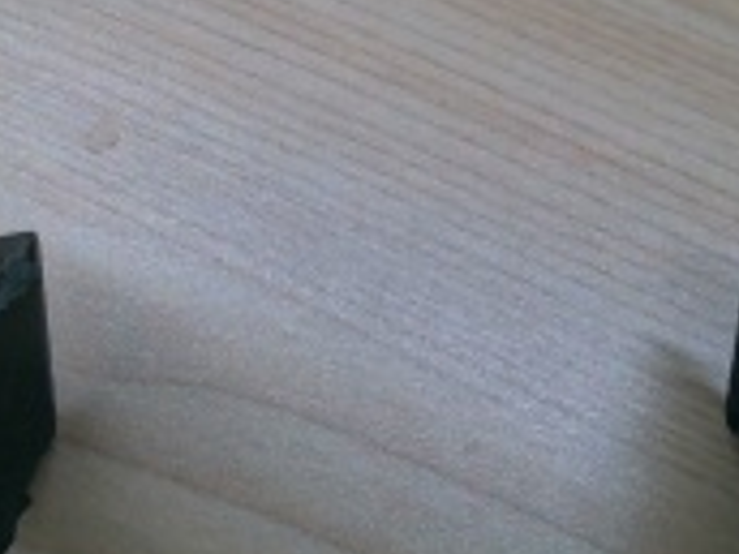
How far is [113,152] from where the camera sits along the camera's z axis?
119 millimetres

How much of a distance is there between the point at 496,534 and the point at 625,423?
0.02 meters

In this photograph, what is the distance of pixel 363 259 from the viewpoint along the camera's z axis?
115mm

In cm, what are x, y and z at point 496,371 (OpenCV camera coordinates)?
(1.5, 1.1, 11.1)

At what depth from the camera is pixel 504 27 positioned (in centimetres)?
13.3

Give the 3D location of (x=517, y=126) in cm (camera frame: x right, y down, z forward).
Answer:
(2.0, -2.0, 12.5)

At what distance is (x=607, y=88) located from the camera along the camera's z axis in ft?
0.42

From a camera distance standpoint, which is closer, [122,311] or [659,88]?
[122,311]

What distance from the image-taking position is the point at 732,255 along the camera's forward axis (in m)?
0.12

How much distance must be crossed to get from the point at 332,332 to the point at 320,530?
23 mm

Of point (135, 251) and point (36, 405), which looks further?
point (135, 251)

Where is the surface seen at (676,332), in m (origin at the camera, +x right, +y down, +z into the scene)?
(0.036, 0.006, 0.115)

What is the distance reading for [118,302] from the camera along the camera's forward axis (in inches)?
4.34

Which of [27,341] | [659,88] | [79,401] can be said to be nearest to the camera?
[27,341]

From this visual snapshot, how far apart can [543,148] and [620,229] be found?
0.048ft

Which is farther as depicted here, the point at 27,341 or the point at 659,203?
the point at 659,203

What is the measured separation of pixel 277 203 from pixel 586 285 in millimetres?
39

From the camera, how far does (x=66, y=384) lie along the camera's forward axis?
0.11 meters

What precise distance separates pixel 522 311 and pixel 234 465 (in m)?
0.04

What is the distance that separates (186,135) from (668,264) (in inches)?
2.49

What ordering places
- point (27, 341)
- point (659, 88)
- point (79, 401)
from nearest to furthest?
point (27, 341) < point (79, 401) < point (659, 88)

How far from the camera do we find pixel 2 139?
0.389 feet

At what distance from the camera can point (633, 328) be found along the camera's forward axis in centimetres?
11.4
